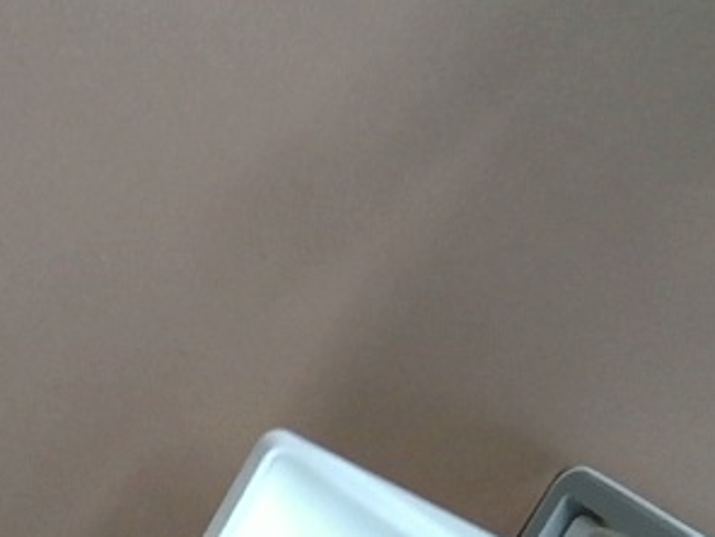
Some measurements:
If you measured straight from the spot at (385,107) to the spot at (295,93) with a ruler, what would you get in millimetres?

33 millimeters.

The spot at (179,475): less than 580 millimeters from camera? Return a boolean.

True

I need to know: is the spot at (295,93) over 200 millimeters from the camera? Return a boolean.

True

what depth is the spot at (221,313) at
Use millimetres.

336 millimeters.

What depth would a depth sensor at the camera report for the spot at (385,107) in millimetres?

341 millimeters.

